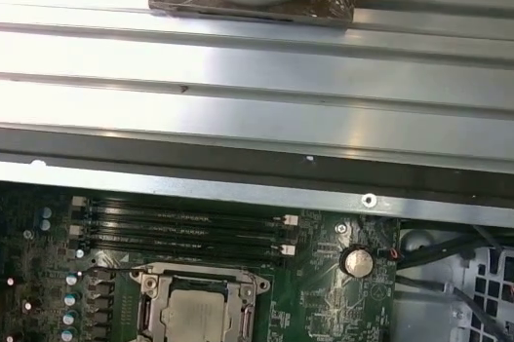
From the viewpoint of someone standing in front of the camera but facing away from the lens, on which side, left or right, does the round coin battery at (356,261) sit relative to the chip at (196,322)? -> right
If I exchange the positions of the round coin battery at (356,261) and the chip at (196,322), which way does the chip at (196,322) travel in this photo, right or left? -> right
